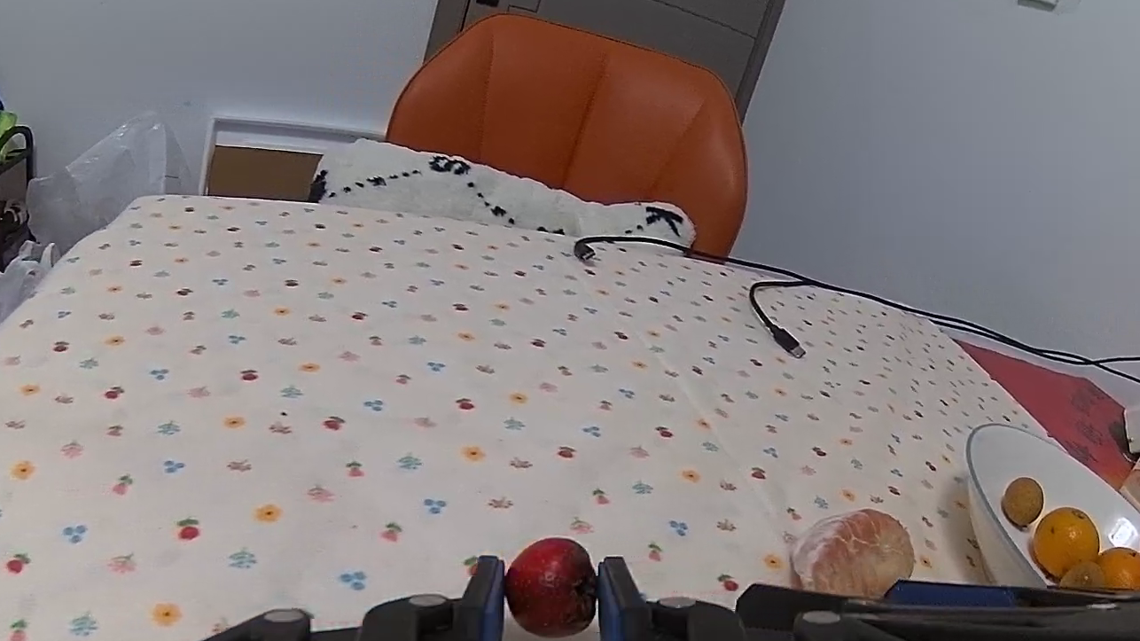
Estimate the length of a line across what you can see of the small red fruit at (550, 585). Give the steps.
Actual span: about 2.4 cm
Opposite edges: (550, 538), (550, 637)
Apparent span = 637 - 538 = 99 px
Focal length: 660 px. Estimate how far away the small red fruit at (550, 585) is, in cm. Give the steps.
Distance = focal length * actual span / apparent span = 660 * 2.4 / 99 = 16.0 cm
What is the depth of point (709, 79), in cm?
82.5
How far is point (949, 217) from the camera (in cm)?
106.6
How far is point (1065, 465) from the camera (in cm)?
32.5
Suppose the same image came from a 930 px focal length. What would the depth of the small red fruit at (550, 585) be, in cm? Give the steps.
Distance = focal length * actual span / apparent span = 930 * 2.4 / 99 = 22.5 cm
